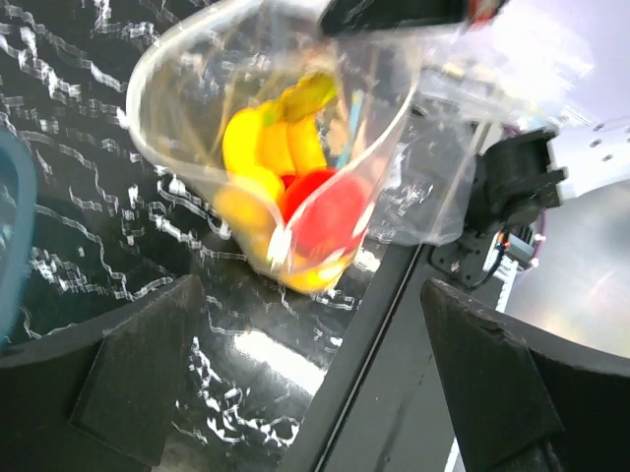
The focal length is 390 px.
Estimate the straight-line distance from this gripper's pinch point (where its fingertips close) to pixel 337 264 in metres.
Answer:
0.181

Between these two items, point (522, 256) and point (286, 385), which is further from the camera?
point (522, 256)

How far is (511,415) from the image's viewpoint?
0.083 meters

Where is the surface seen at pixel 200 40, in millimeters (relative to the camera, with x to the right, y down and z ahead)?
(-76, -130, 248)

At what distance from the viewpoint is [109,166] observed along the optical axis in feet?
1.425

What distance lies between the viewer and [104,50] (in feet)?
1.585

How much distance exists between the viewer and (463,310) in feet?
0.364

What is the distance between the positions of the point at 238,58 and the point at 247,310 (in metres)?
0.252

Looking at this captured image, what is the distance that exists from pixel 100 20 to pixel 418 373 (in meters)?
0.597

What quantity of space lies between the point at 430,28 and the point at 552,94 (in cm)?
35.1

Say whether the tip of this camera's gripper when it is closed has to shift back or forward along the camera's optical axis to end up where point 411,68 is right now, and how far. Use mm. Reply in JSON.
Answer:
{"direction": "forward", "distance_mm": 69}

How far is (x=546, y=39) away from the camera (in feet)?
1.514

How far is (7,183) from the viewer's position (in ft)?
1.321

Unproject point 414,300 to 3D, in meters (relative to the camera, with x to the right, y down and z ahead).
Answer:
(0.119, 0.074, 0.466)

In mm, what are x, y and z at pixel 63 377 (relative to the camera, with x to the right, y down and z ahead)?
(-46, 25, 70)

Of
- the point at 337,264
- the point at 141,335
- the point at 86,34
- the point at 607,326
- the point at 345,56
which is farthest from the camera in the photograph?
the point at 607,326

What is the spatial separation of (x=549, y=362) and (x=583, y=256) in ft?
1.923

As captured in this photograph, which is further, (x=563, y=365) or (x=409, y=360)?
(x=409, y=360)

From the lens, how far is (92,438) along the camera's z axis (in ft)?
0.261

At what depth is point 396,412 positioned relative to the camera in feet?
1.361

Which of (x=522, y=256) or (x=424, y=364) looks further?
(x=522, y=256)

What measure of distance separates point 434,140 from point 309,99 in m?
0.302

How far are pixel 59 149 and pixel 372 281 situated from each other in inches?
15.34

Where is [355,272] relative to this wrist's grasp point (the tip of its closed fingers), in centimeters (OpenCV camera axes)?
(4.9, 2.1, 31.1)

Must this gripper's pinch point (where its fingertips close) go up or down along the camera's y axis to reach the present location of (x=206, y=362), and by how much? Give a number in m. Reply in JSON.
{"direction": "down", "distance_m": 0.106}

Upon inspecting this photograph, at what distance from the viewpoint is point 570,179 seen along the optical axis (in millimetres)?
374

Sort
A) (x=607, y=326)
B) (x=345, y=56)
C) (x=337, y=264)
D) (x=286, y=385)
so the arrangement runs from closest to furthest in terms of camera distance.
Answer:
(x=345, y=56) < (x=337, y=264) < (x=286, y=385) < (x=607, y=326)
